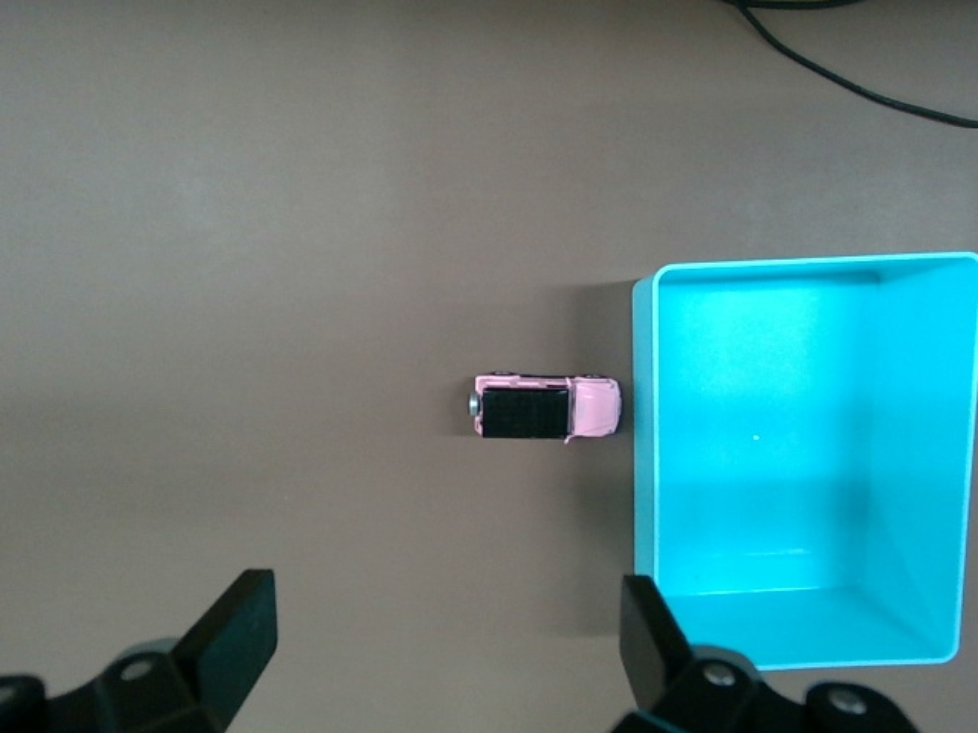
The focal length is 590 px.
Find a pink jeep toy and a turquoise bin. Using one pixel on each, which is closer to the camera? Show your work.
Pink jeep toy: at (511, 405), depth ≈ 48.5 cm
Turquoise bin: at (806, 385), depth ≈ 53.6 cm
Depths: 48.5 < 53.6
Closer to the camera: pink jeep toy
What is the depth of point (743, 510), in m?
0.552
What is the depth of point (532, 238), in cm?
51.7
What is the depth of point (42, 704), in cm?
10.2
